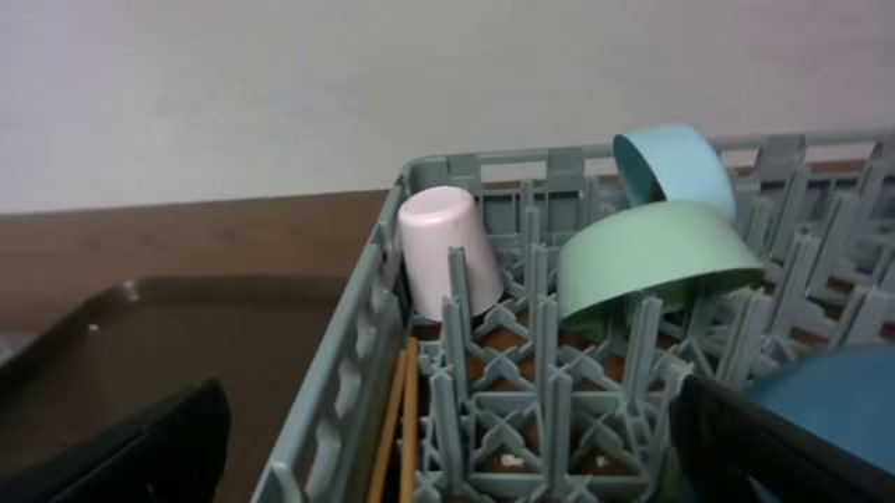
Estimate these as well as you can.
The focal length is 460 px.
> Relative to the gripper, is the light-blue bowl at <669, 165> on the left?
Nope
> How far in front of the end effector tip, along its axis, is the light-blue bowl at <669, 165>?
23.9 centimetres
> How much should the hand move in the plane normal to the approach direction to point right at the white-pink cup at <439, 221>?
0.4 centimetres left, 4.2 centimetres down
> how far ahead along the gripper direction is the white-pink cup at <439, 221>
22.3 centimetres
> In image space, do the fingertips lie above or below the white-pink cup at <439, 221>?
Below
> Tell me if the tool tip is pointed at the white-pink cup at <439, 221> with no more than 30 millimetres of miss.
Nope
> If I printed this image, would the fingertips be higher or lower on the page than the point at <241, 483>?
Higher
